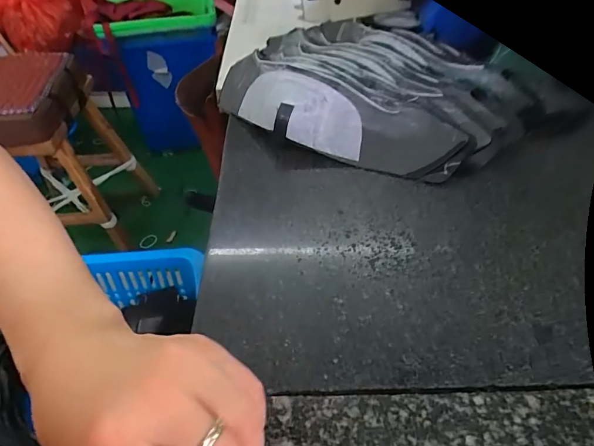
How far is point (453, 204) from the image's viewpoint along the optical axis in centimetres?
32.6

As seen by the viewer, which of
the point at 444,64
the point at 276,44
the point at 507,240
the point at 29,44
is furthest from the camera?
the point at 29,44

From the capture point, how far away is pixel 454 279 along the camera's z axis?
0.934ft

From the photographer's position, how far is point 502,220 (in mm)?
316

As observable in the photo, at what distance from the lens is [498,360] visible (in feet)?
0.788

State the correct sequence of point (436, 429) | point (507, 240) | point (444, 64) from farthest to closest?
point (444, 64)
point (507, 240)
point (436, 429)

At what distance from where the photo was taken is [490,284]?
10.86 inches

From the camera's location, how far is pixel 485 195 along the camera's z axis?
1.089 ft

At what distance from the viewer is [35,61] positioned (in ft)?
3.305

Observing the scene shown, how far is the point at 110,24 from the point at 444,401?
4.834 ft

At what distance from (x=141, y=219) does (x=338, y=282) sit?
1.376 m

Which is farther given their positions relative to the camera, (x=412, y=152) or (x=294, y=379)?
(x=412, y=152)

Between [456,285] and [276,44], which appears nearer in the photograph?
[456,285]

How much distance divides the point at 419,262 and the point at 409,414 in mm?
110

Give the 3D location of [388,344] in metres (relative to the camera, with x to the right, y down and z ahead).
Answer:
(0.058, 0.076, 0.251)

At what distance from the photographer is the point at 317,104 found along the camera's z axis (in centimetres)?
36.6

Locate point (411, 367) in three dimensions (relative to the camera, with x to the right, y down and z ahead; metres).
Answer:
(0.069, 0.087, 0.240)

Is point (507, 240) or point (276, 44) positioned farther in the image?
point (276, 44)

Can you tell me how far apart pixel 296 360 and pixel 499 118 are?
0.278 metres

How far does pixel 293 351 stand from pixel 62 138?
104.4 centimetres

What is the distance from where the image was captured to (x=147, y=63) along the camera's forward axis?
1.416 metres

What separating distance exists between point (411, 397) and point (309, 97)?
10.30 inches

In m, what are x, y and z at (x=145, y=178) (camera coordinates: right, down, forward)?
(-0.574, -0.170, 1.509)
